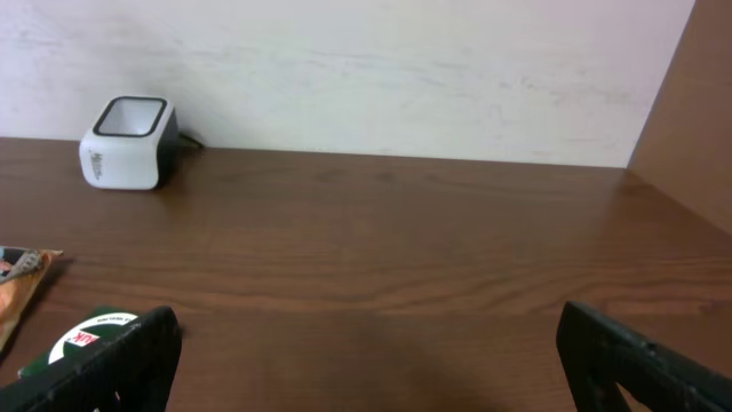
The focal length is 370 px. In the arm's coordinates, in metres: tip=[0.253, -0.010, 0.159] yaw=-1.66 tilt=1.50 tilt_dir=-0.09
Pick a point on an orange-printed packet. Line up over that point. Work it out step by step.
Orange-printed packet: pixel (24, 262)
Going straight down, the gripper lands: below the image
Gap right in the image ~ -0.262 m
Gap up in the image ~ 0.163 m
Image right, in the arm's axes = (cos(yaw), sin(yaw)) = (cos(-1.66), sin(-1.66)) = (-0.089, -0.996)
Image up, in the arm's axes = (-sin(yaw), cos(yaw)) = (0.996, -0.089)
Move = gap right * image right + gap up * image up = -0.262 * (-0.089, -0.996) + 0.163 * (0.996, -0.089) = (0.186, 0.246) m
Goal = tip + move = (0.253, -0.010) + (0.186, 0.246) = (0.439, 0.236) m
Distance to move = sqrt(0.186**2 + 0.246**2) = 0.308 m
Already lined up (within 0.02 m)? 0.308 >= 0.02, so no
